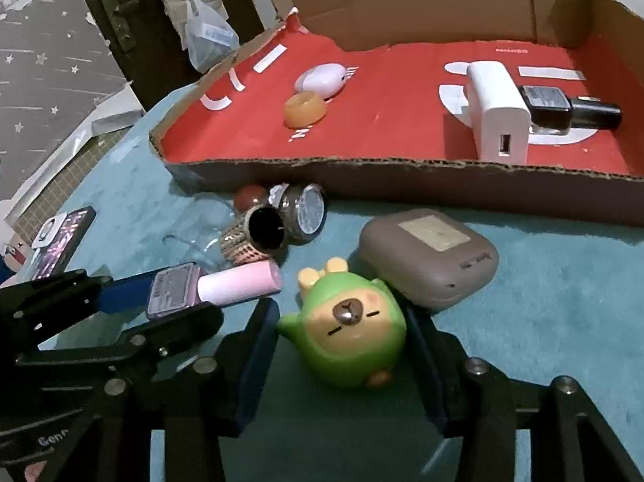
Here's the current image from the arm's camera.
For an arm entering from the left edge of the camera's view, which of the white power adapter or the green bear-faced toy is first in line? The green bear-faced toy.
If a crop box centered on the green bear-faced toy were slid until it was centered on the dark nail polish bottle at (565, 111), would it slide right or left? Right.
Poking the grey-brown rounded case at (429, 257) so it moves away from the image's vertical centre line: right or left side? Left.
Scanning the photo from its left edge to its right, does the centre come after or before the dark nail polish bottle at (565, 111)? Before.
Would someone who claims the white power adapter lies left of the image centre be mistaken? Yes.
